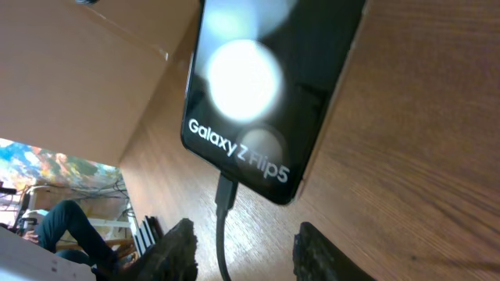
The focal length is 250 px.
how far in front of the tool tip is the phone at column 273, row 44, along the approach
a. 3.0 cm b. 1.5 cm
a. 3.0 cm
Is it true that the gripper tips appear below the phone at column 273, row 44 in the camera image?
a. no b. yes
b. yes
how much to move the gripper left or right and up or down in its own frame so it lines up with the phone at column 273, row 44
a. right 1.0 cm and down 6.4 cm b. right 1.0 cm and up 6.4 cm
b. right 1.0 cm and up 6.4 cm
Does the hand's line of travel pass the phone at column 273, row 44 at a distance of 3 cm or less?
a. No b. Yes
a. No
